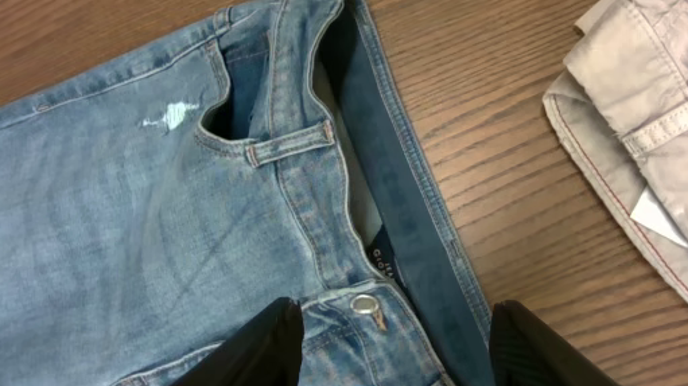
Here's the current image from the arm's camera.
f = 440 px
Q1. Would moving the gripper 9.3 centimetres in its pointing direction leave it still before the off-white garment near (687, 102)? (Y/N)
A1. Y

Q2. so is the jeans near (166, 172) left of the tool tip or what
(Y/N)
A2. Y

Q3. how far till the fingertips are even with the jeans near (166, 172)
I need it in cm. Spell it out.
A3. Nineteen centimetres

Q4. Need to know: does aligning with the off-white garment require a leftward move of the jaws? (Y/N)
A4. N

